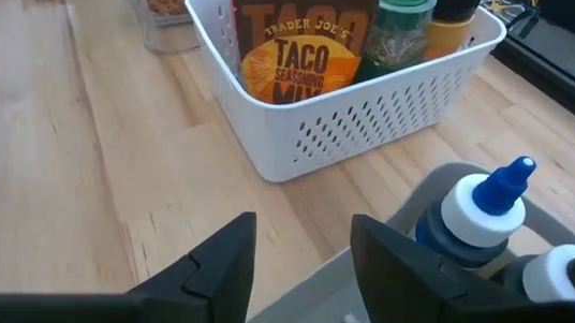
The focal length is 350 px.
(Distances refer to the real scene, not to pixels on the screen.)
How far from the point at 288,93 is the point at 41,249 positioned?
0.190 m

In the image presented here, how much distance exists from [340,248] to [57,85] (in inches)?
11.39

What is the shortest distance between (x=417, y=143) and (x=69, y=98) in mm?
305

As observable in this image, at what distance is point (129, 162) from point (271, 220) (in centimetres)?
12.0

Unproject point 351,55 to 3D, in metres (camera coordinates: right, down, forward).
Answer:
(0.039, -0.064, 0.213)

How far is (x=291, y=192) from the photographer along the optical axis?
0.254 m

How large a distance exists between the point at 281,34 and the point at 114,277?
18.0 cm

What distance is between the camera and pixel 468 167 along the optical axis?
0.176 meters

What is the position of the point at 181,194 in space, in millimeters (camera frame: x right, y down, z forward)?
(-76, 24, 249)

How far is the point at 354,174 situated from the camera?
26.7 cm

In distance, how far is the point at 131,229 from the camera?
0.755 ft

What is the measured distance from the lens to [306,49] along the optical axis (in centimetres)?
21.6

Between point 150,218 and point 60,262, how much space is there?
0.059m

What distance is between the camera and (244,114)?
0.698 feet

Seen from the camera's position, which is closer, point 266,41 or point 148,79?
point 266,41

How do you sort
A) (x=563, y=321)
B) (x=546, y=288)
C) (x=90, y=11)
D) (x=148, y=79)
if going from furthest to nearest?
1. (x=90, y=11)
2. (x=148, y=79)
3. (x=546, y=288)
4. (x=563, y=321)

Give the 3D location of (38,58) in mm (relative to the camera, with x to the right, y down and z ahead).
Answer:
(-246, -102, 335)

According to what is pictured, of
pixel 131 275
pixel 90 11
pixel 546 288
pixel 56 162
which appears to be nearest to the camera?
pixel 546 288

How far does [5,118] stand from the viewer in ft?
0.935

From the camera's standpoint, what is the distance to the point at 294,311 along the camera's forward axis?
19.1cm

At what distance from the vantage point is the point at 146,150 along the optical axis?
10.68 inches

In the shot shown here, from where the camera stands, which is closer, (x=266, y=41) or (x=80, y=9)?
(x=266, y=41)
